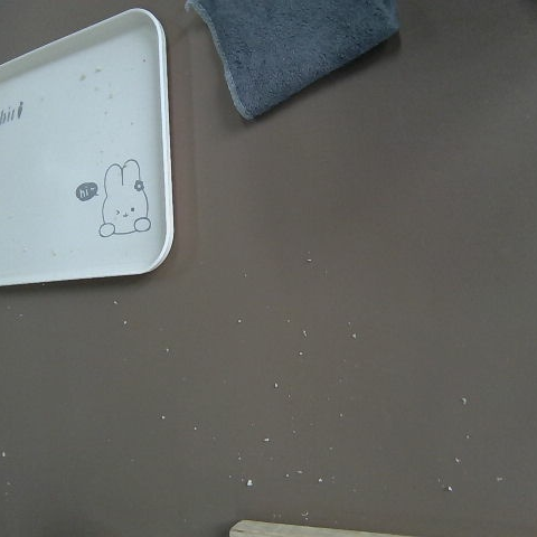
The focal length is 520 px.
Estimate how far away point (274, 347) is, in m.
0.371
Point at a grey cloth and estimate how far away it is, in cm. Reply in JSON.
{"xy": [276, 45], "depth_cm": 36.5}
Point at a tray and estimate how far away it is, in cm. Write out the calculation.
Position in the image: (59, 192)
Opposite edges: (52, 43), (62, 279)
Size in the image = √((62 − 52)² + (279 − 43)²) = 236 px
Real size ≈ 22.5 cm
Depth = focal length × real size / size in the image = 520 × 22.5 / 236 = 49.6 cm
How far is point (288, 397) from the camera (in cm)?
36.5
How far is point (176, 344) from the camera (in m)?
0.416
